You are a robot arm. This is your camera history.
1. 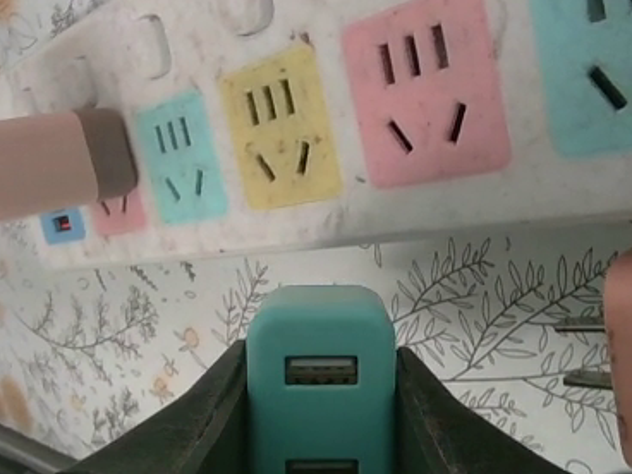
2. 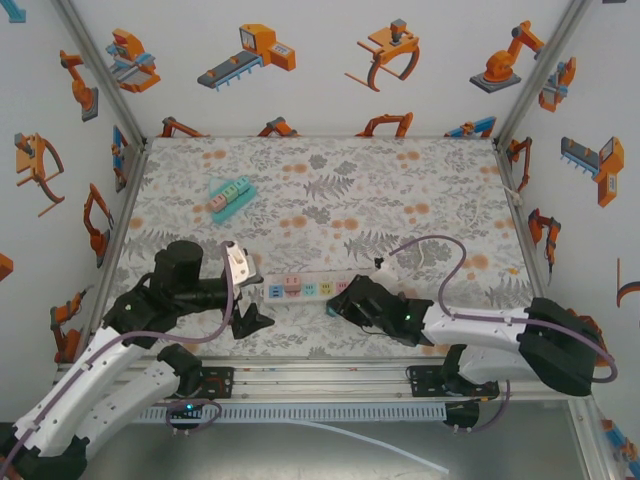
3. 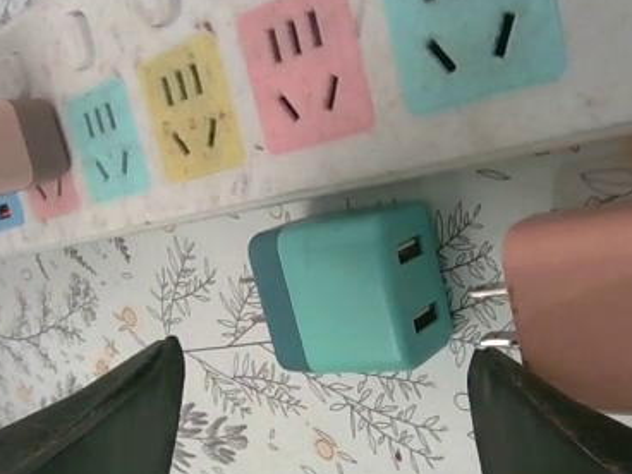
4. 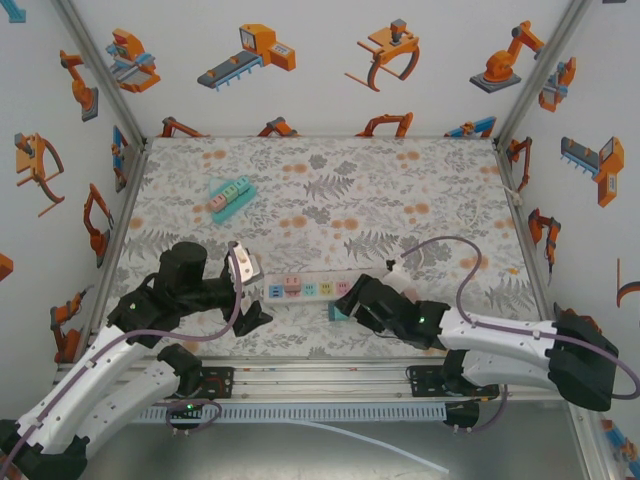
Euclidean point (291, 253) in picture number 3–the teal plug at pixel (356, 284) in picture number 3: 2.1 cm.
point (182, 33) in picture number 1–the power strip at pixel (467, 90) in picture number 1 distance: 8.4 cm.
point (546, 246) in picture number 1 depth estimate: 15.1 cm.
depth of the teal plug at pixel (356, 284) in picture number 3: 16.4 cm.
